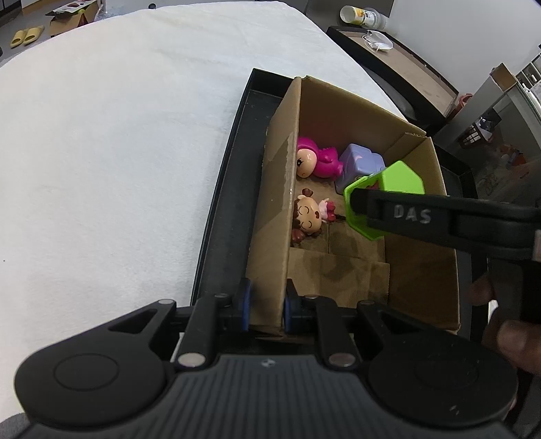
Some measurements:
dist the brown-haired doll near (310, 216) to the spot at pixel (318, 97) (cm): 10.9
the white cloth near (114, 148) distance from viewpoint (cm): 22.7
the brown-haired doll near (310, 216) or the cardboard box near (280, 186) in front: cardboard box
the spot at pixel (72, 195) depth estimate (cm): 19.5
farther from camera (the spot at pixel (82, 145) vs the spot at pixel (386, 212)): spot at pixel (82, 145)
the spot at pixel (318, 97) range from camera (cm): 21.2
